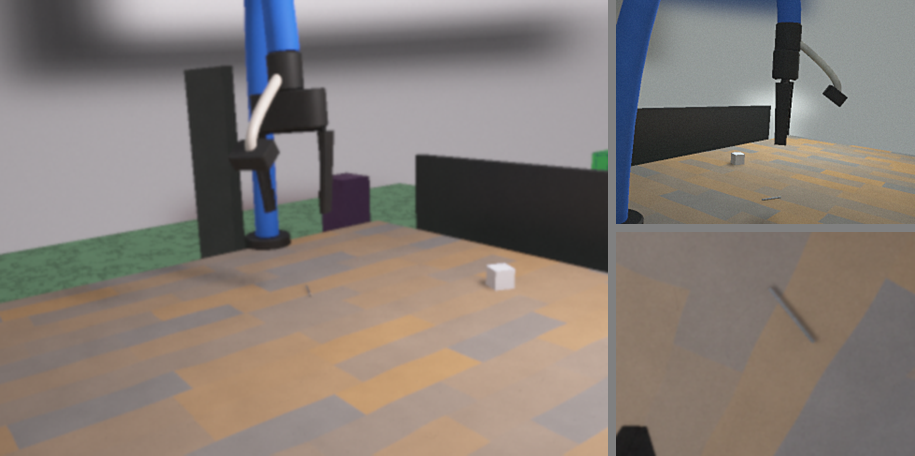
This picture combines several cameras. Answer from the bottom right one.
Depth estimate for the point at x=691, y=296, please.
22.5 centimetres
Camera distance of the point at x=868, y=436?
26.6 centimetres
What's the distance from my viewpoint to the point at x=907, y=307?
21.3 centimetres
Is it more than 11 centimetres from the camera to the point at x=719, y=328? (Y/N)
Y
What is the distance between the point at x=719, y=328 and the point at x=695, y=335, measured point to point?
1.6 centimetres
